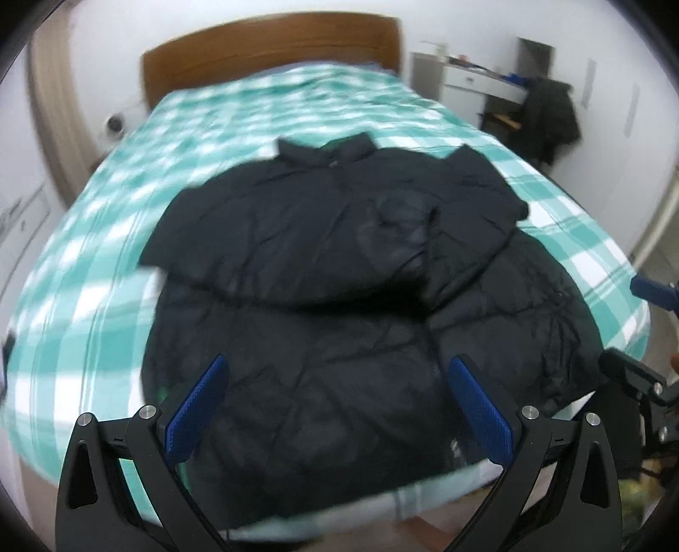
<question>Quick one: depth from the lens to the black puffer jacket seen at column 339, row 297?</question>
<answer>0.211 metres</answer>
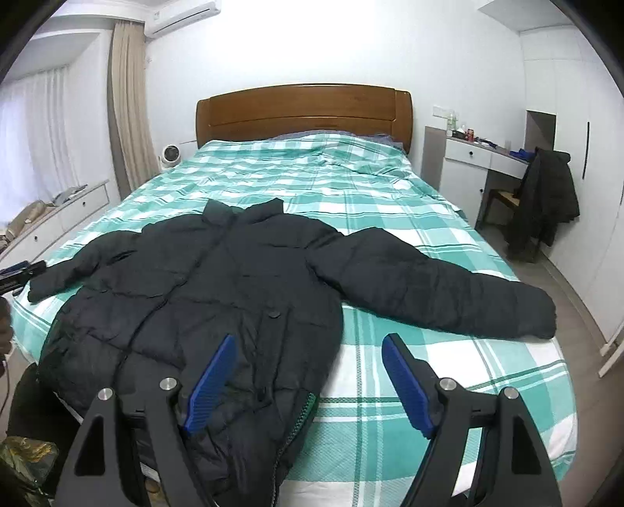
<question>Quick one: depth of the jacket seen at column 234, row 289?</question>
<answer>0.369 metres</answer>
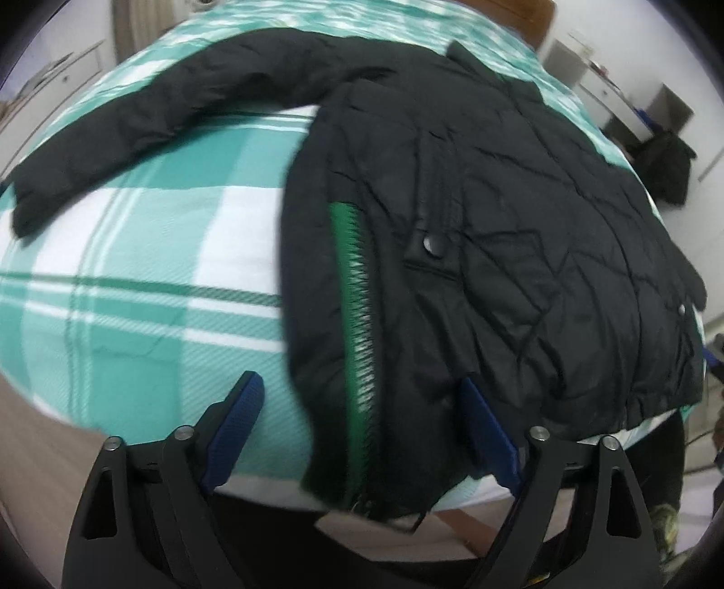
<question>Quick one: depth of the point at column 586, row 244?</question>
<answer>0.136 metres</answer>
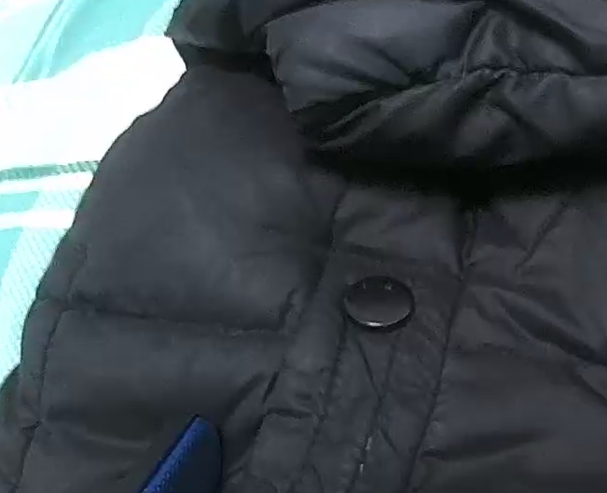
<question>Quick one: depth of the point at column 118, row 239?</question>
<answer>0.136 metres</answer>
